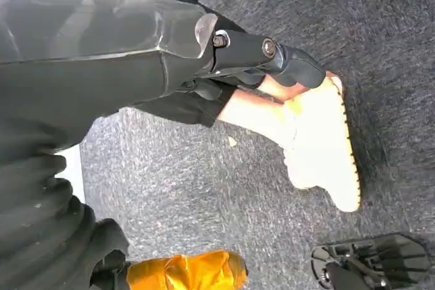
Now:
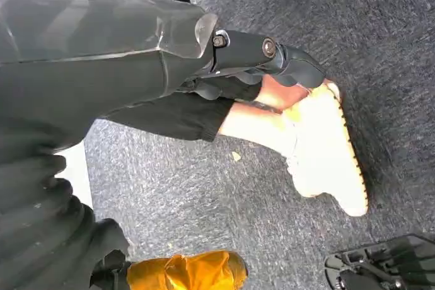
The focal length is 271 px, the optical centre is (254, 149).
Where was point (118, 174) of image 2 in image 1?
[110, 149]
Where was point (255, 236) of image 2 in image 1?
[245, 222]
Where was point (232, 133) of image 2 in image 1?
[232, 120]
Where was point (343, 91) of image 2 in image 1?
[346, 86]
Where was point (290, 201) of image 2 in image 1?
[282, 191]
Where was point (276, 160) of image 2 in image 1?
[272, 149]
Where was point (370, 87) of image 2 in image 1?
[373, 85]
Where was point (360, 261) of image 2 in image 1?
[347, 255]
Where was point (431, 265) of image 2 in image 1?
[414, 264]
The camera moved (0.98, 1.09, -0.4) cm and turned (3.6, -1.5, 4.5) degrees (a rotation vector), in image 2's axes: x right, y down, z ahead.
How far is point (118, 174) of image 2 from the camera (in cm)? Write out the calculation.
Match in image 1: (110, 149)
Lens distortion: small
Corrected for the turn = (110, 149) rotated by (-3.6, 1.5, -4.5) degrees = (120, 177)
Shift in y = 177 − 174 = 3 px, too small to triangulate
Depth ≈ 118.0 cm
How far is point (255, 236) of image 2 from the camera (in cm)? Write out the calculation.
Match in image 1: (245, 222)
Lens distortion: small
Corrected for the turn = (245, 222) rotated by (-3.6, 1.5, -4.5) degrees = (259, 241)
Shift in y = 241 − 236 = 5 px, too small to triangulate
Depth ≈ 73.1 cm
